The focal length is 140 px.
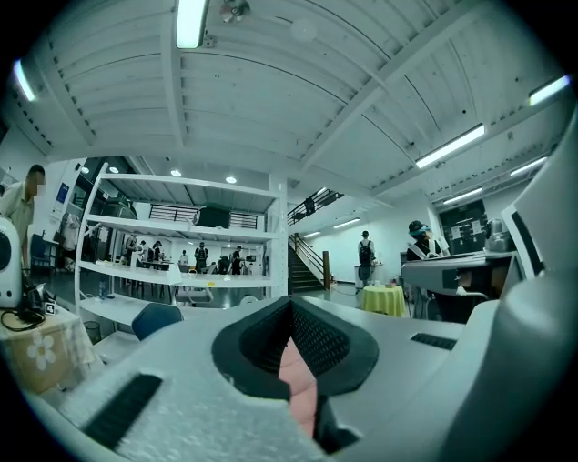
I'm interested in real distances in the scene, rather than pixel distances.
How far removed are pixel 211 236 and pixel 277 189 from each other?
3.849 feet

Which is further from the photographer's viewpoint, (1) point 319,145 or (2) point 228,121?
(1) point 319,145

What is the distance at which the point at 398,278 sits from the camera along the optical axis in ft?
9.96

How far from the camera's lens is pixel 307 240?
5488 mm

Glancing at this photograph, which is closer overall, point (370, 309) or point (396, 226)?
point (370, 309)

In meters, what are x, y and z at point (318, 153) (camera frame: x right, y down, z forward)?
(0.416, -1.110, 1.777)

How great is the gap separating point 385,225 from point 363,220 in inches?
28.95

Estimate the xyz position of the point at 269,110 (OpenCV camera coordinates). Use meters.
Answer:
(-0.221, -1.400, 1.274)

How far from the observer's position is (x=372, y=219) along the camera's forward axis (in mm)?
3958

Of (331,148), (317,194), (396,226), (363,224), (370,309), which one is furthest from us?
(317,194)

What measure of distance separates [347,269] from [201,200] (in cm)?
451.8

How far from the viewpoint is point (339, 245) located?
15.497 ft

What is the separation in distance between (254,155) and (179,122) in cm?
112.0

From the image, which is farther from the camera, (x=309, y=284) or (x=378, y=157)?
(x=309, y=284)

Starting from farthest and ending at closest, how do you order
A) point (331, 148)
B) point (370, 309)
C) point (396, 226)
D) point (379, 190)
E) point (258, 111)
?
point (396, 226) → point (379, 190) → point (331, 148) → point (370, 309) → point (258, 111)

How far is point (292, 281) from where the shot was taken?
3686 mm

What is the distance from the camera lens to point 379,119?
4.120 feet

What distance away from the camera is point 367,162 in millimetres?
2106

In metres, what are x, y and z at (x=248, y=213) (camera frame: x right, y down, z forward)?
(-0.522, -0.231, 1.739)

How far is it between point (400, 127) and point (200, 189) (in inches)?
101.56

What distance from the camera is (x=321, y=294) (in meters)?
3.44

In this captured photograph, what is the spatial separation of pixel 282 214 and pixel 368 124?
5.378 feet

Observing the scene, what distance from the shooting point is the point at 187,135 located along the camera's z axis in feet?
4.69
